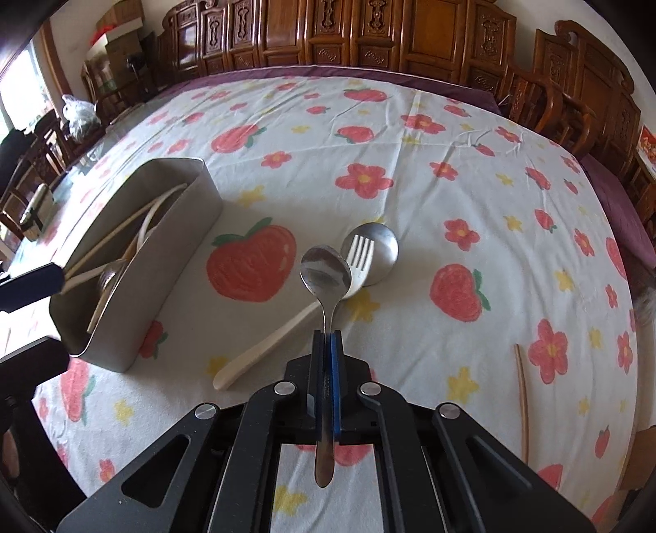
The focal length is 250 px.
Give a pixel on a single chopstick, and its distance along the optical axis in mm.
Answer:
(523, 394), 131 mm

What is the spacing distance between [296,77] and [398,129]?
0.348 metres

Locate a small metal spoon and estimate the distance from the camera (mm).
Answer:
[326,273], 142 mm

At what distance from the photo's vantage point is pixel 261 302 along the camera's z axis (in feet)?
0.602

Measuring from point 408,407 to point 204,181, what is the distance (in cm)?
22.1

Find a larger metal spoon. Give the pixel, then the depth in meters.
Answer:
(379,246), 0.178 meters

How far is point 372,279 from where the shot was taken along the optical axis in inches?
7.13

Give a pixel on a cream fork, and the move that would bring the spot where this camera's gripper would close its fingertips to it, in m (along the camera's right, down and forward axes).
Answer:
(287, 328), offset (-0.027, -0.001, 0.038)

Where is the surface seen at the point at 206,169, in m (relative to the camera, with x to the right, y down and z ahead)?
(-0.108, -0.096, 0.193)

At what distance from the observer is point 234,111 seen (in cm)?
37.0

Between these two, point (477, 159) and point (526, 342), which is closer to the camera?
point (526, 342)

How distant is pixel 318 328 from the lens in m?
0.172

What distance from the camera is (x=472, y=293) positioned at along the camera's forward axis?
0.579 ft

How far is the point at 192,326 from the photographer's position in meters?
0.176

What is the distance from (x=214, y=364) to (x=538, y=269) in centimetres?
29.7

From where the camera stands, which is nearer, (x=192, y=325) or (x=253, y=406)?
(x=253, y=406)

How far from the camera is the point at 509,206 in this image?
0.222 meters

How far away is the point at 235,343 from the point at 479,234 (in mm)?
230

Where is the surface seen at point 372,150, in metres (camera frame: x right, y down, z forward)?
(0.054, -0.150, 0.271)

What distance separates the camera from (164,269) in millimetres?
178

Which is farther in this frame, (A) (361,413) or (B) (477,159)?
(B) (477,159)
